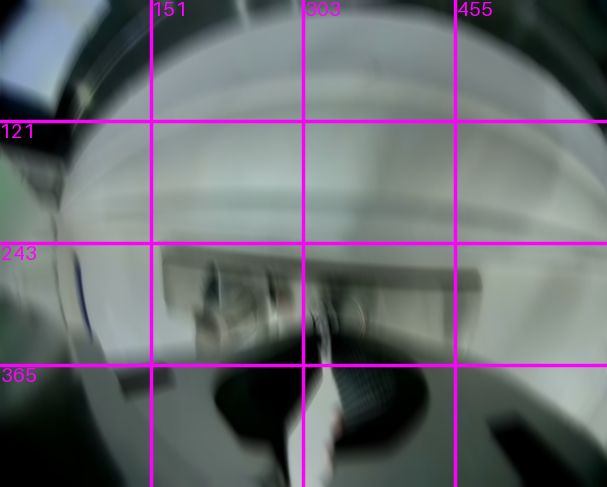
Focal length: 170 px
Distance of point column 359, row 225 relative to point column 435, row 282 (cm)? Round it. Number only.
8
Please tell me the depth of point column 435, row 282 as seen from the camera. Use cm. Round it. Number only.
10
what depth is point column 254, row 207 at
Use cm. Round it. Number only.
11
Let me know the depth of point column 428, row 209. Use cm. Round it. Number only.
8
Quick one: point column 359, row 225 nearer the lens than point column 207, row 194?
yes
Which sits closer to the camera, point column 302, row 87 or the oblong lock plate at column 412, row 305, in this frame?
point column 302, row 87
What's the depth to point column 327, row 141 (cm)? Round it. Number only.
9
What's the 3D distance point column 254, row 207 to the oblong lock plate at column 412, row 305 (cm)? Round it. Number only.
14
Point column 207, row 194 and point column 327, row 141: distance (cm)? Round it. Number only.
9
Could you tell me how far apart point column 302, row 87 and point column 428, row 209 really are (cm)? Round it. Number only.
10
